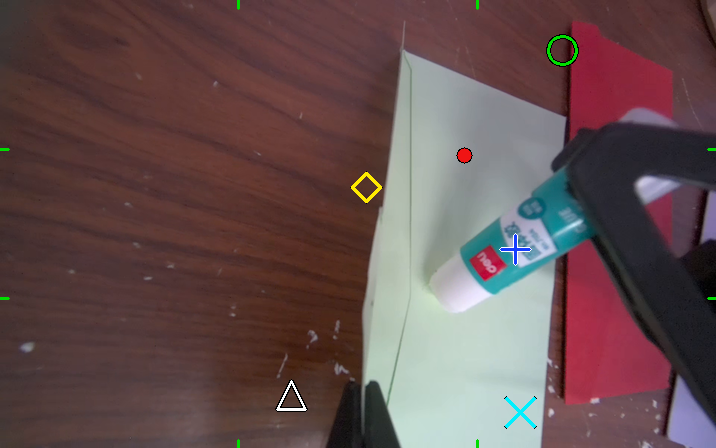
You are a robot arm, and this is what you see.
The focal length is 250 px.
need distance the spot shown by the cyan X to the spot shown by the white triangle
12.7cm.
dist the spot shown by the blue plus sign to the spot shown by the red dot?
5.9cm.
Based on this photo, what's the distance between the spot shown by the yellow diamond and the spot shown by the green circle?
15.7cm.
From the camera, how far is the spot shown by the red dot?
13.1cm.
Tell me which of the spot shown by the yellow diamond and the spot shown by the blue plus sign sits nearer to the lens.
The spot shown by the blue plus sign.
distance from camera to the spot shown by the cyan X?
14.0cm.
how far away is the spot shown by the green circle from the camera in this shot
15.6cm.
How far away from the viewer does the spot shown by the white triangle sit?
10.2cm.
